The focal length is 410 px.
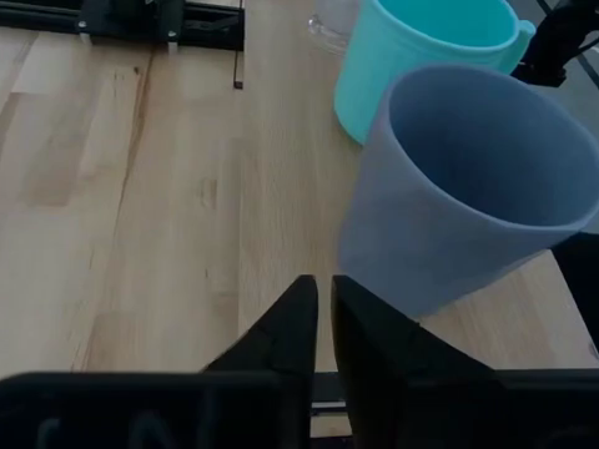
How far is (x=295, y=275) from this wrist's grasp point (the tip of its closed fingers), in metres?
0.11

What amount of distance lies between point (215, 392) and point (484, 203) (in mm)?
189

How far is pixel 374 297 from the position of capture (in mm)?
90

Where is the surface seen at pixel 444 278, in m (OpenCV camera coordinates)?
(0.061, 0.023, 0.169)

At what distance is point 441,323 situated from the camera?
22.1 cm

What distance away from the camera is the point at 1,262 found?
0.34 metres

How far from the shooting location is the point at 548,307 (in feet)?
0.79

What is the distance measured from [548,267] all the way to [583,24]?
1.591ft

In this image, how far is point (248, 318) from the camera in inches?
7.94

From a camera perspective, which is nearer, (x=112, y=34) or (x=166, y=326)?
(x=166, y=326)

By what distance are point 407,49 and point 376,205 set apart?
9.7cm

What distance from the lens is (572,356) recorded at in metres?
0.23

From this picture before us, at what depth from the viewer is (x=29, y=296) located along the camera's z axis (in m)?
0.33

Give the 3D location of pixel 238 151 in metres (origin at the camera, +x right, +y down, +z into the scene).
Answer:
(-0.069, -0.083, 0.459)

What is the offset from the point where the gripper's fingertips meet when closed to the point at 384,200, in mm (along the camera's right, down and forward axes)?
(25, -30, 49)

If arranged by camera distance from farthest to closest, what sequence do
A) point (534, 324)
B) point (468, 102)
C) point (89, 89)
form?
point (89, 89)
point (534, 324)
point (468, 102)

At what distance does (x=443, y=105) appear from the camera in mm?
179

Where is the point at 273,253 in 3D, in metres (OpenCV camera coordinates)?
(-0.014, 0.016, 0.225)

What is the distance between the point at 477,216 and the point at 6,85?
0.52 m

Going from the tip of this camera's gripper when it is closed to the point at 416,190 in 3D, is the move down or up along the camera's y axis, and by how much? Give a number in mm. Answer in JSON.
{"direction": "up", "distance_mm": 32}

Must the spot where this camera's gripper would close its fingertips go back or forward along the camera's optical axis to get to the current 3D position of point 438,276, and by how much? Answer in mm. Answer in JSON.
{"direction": "forward", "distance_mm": 59}

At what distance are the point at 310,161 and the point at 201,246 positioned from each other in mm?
162

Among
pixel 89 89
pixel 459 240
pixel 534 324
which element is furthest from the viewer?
pixel 89 89

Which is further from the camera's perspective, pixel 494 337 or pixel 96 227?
pixel 96 227

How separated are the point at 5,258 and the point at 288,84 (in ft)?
0.92

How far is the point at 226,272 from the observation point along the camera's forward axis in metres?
0.37

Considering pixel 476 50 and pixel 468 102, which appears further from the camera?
pixel 476 50
